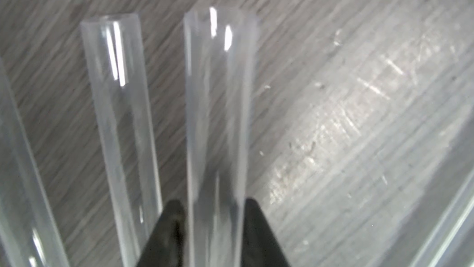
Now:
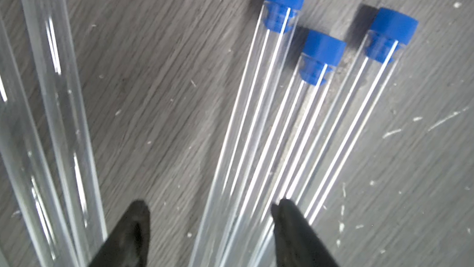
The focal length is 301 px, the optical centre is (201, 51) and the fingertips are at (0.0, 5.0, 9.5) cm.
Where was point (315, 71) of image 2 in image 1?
out of view
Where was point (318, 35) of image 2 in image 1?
out of view
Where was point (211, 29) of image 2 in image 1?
[429, 113]
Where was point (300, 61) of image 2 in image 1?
out of view
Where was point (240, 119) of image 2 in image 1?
[442, 239]
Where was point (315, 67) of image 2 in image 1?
out of view
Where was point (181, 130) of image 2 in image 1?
[351, 235]
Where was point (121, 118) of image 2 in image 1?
[277, 208]
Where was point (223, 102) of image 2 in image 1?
[417, 209]
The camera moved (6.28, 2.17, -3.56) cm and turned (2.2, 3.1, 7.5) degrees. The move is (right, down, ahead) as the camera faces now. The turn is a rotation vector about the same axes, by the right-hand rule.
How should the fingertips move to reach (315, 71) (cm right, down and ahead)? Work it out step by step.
Match in image 1: out of view, so can't triangulate
Estimated depth ≈ 12.7 cm
Right of the camera = (x − centre x) × depth ÷ focal length = (315 − 201) × 12.7 ÷ 301 = 4.8 cm
Down from the camera = (y − centre y) × depth ÷ focal length = (71 − 51) × 12.7 ÷ 301 = 0.8 cm
Offset = (right, down, depth) − fingertips = (4.8, 0.8, 12.7) − (0.0, 5.0, 9.5) = (4.8, -4.2, 3.2) cm
If I closed now, would that point be between the fingertips? no
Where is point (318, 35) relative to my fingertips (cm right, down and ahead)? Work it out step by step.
Match in image 1: out of view, so can't triangulate
Estimated depth ≈ 12.4 cm
Right of the camera = (x − centre x) × depth ÷ focal length = (318 − 201) × 12.4 ÷ 301 = 4.8 cm
Down from the camera = (y − centre y) × depth ÷ focal length = (35 − 51) × 12.4 ÷ 301 = -0.7 cm
Offset = (right, down, depth) − fingertips = (4.8, -0.7, 12.4) − (0.0, 5.0, 9.5) = (4.8, -5.7, 2.9) cm
If I closed now, would that point be between the fingertips? no
